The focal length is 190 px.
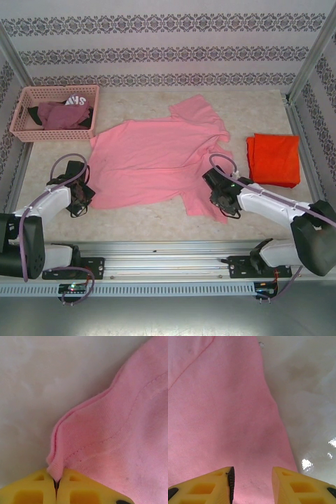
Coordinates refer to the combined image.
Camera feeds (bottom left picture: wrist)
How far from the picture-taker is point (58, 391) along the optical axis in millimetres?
85

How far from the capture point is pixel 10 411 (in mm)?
81

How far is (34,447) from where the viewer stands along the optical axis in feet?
0.292

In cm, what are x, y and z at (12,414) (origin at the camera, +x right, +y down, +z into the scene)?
(-3.2, -0.3, 8.2)

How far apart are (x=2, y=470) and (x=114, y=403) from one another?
0.202ft

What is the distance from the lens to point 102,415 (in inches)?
3.57

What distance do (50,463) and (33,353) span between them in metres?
0.050

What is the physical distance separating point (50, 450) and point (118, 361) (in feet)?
0.170

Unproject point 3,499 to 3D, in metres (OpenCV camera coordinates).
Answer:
(-0.027, 0.027, 0.061)

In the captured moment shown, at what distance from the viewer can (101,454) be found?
9.5cm

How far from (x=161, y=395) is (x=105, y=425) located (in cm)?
3.1

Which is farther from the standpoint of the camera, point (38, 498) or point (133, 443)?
point (133, 443)

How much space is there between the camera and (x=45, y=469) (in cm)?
8.7

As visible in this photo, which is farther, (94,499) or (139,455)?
(139,455)

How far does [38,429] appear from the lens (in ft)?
0.285

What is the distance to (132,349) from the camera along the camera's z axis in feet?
0.291

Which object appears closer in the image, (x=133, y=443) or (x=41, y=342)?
(x=41, y=342)
